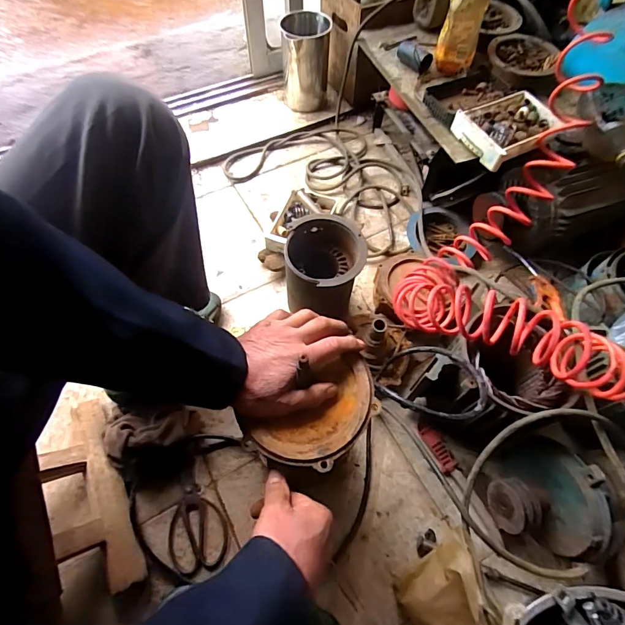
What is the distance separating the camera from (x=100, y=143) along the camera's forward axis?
0.378 m

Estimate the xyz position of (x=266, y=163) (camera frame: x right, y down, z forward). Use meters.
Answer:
(-0.132, -0.431, 1.114)

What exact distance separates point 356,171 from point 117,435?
84.2 cm

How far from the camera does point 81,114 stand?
0.368m

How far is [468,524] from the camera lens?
55.3 cm

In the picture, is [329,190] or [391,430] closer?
[391,430]

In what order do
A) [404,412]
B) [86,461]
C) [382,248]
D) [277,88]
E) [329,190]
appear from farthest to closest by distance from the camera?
1. [277,88]
2. [329,190]
3. [382,248]
4. [404,412]
5. [86,461]

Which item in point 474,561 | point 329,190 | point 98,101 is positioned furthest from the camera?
point 329,190

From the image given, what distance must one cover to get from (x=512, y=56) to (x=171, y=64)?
1007 millimetres

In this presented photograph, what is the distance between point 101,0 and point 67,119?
149.1 cm

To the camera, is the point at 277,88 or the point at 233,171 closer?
the point at 233,171

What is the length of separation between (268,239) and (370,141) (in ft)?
1.634

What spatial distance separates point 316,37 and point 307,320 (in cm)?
92.6

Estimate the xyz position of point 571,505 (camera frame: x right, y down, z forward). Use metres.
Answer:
(0.361, 0.267, 0.571)

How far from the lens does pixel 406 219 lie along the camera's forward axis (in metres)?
1.005

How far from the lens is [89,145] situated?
376 mm

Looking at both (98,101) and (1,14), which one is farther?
(1,14)

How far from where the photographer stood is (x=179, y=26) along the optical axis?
1.284 m

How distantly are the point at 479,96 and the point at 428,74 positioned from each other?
0.463ft

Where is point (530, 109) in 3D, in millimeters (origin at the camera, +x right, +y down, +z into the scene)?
(442, -411, 781)

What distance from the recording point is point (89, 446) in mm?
675

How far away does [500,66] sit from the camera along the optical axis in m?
0.862

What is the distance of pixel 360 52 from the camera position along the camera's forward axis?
1.034 m
